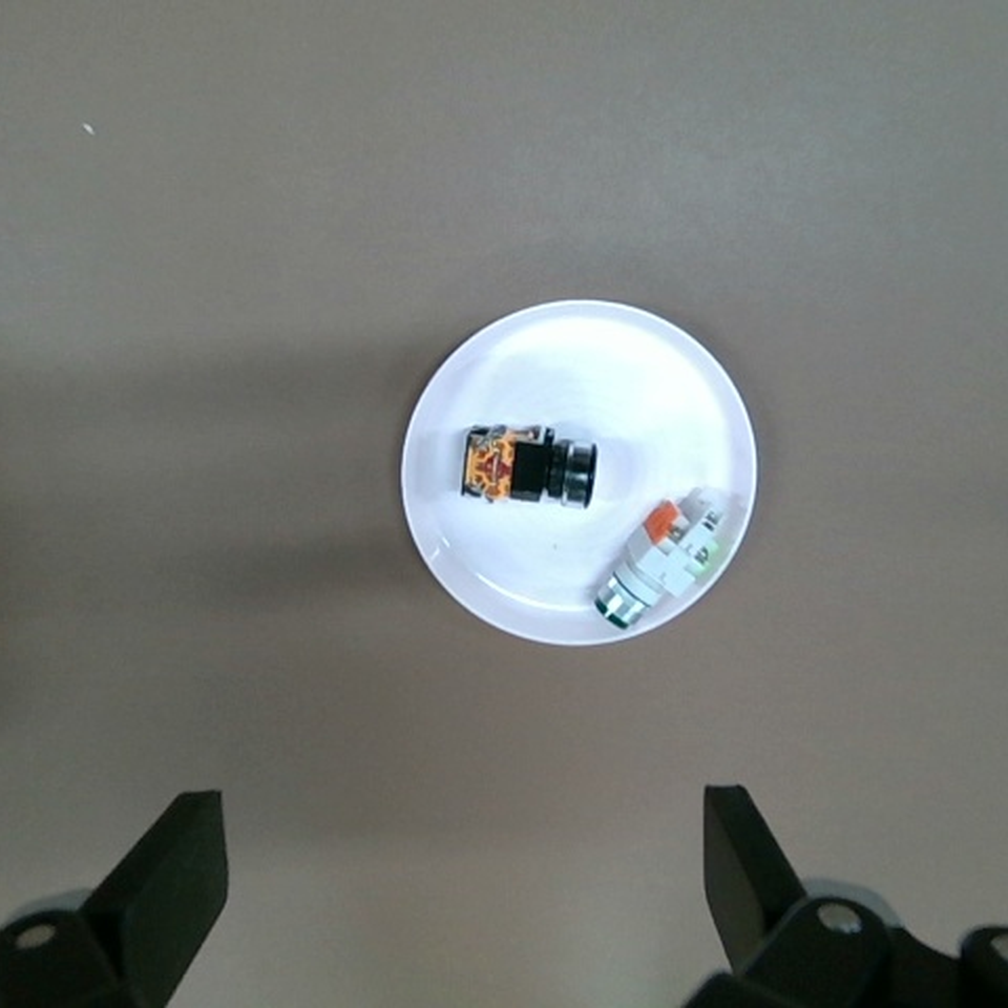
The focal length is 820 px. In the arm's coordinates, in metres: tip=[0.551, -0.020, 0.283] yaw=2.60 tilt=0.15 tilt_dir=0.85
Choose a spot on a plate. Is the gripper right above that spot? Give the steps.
Plate: pixel (603, 372)
Where the gripper would land: (504, 490)
Offset right in the picture ≈ 0.052 m
Offset up in the picture ≈ 0.056 m
Picture right, in the arm's axes = (cos(yaw), sin(yaw)) = (cos(2.60), sin(2.60)) = (-0.857, 0.516)
Picture up, in the arm's axes = (-sin(yaw), cos(yaw)) = (-0.516, -0.857)
Move = offset right × picture right + offset up × picture up = 0.052 × (-0.857, 0.516) + 0.056 × (-0.516, -0.857) = (-0.073, -0.021) m
Goal = tip + move = (0.551, -0.020) + (-0.073, -0.021) = (0.478, -0.041) m
Length of the move = √((-0.073)² + (-0.021)²) = 0.076 m
Lined up (within 0.02 m)? 0.076 ≥ 0.02, so no
